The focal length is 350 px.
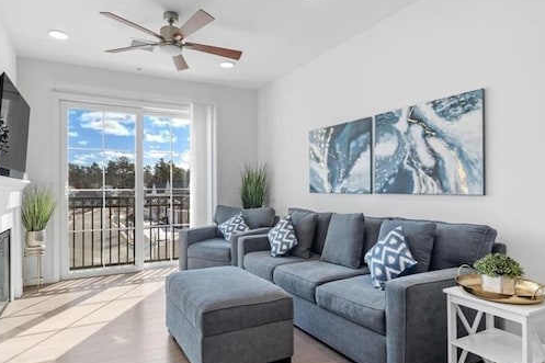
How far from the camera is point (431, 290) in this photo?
2.00m

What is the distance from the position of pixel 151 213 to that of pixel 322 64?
308 cm

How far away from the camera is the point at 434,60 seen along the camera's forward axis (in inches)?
113

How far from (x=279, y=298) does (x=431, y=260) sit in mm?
1117

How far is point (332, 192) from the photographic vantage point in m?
3.95

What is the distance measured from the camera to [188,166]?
5201mm

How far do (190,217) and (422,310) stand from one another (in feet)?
12.4

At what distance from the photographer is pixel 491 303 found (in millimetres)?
1752

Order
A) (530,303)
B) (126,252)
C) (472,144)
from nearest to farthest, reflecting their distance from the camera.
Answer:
(530,303)
(472,144)
(126,252)

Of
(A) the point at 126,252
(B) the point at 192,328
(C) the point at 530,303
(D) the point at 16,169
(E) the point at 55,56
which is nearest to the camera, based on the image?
(C) the point at 530,303

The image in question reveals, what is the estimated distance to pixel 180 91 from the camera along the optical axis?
4.98 m

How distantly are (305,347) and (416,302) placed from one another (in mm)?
991

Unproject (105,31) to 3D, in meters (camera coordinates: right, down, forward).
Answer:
(-1.64, -1.47, 3.40)

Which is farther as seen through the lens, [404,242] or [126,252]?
[126,252]

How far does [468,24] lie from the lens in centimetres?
264

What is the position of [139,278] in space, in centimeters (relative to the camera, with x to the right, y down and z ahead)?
(-173, 126, 443)

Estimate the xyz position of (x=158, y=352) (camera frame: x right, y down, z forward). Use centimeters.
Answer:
(-81, 122, 241)

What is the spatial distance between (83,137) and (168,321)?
2.94 metres

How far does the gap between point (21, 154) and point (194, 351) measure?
2513 millimetres

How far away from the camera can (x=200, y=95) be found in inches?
202

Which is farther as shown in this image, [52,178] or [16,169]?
[52,178]

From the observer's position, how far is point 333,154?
3.92 metres

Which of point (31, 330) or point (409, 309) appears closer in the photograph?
point (409, 309)
